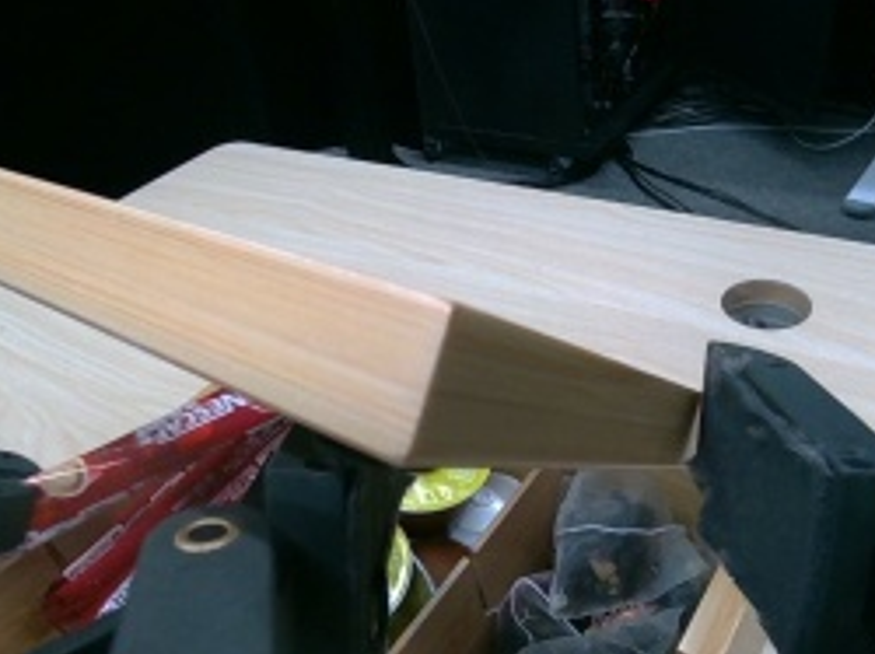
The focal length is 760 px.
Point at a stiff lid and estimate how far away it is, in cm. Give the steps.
Position in the image: (145, 306)
Edge pixels: (187, 370), (225, 239)
Size in pixels = sqrt((225 - 187)^2 + (370 - 239)^2) = 136 px
Actual size: about 1.2 cm
Depth = focal length * actual size / size in pixels = 760 * 1.2 / 136 = 6.7 cm
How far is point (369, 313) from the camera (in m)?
0.060
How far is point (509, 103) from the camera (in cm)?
187.8
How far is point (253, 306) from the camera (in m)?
0.066
